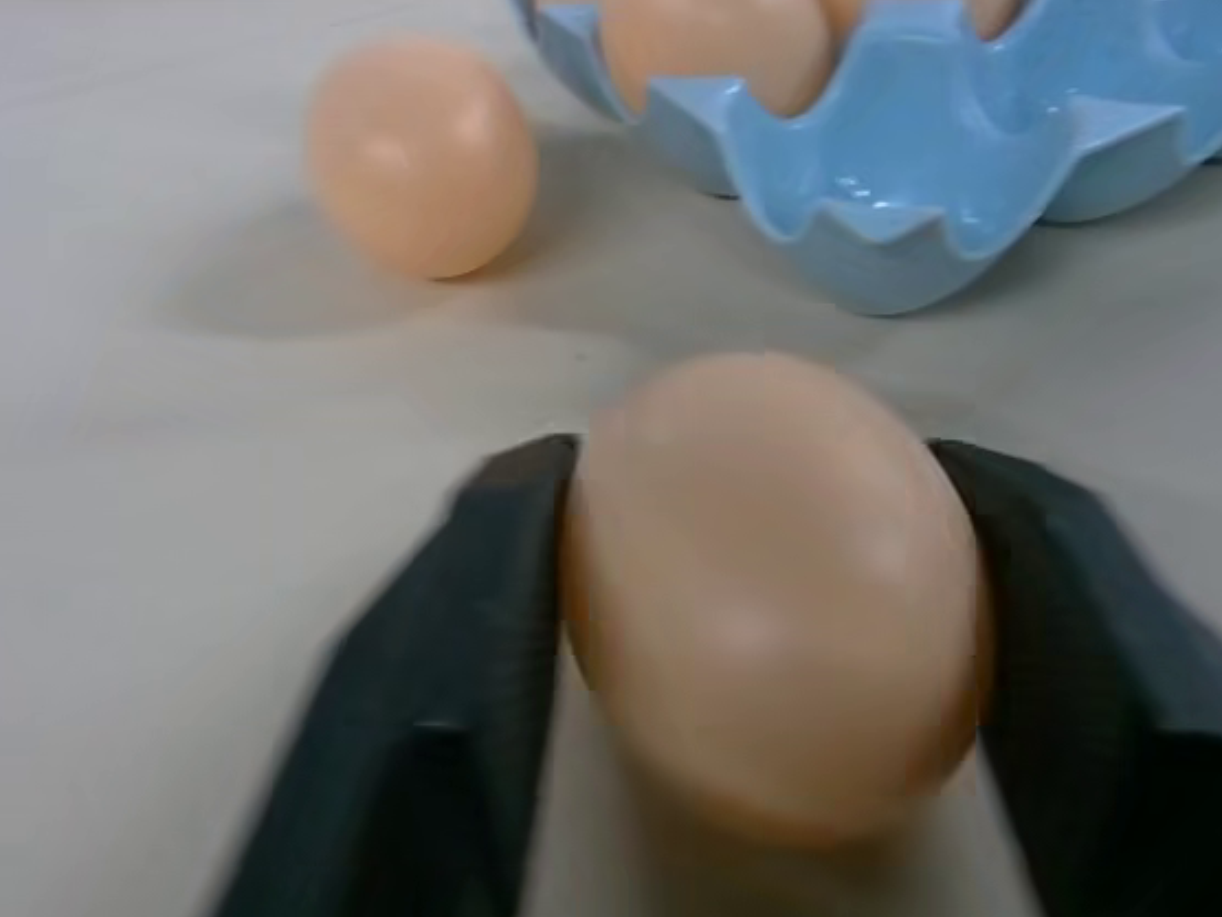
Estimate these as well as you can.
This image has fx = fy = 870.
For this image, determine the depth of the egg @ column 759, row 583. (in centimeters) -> Maybe 7.4 cm.
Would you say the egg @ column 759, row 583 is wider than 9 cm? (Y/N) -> N
